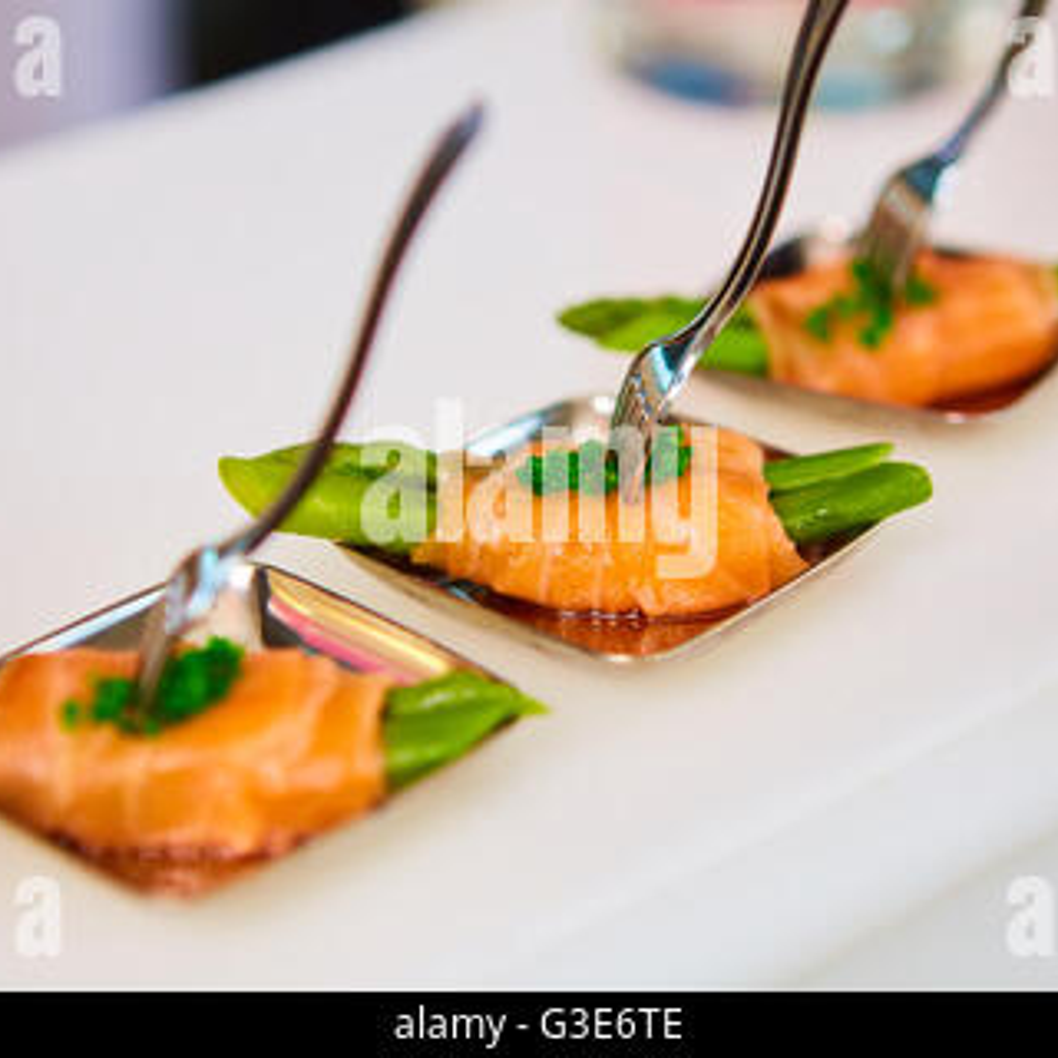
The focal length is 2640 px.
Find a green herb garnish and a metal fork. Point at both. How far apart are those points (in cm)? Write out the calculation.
Green herb garnish: pixel (170, 695), depth ≈ 38.7 cm
Metal fork: pixel (243, 543), depth ≈ 38.4 cm
Gap in the image plane ≈ 2.5 cm
Depth gap = 38.7 − 38.4 = 0.3 cm
Straight-line distance = √(gap in the image plane² + depth gap²) = √(2.5² + 0.3²) = 2.5 cm
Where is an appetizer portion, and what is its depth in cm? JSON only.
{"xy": [180, 745], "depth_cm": 38.1}
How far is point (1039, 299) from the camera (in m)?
0.519
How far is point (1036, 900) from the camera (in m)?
0.424
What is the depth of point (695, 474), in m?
0.442
